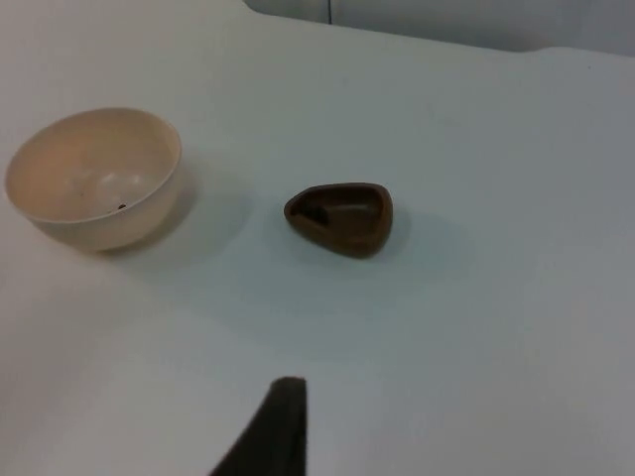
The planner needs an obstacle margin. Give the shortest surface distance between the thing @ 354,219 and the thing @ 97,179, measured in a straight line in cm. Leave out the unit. 8.7
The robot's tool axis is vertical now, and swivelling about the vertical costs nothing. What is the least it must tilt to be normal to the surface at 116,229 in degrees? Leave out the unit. 79
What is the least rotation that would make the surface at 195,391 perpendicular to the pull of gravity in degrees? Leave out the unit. 0
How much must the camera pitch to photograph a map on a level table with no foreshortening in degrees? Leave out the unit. 43
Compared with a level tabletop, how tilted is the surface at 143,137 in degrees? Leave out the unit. 72
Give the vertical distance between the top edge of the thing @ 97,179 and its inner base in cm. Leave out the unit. 6.3
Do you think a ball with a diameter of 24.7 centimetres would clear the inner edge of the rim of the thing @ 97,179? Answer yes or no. No
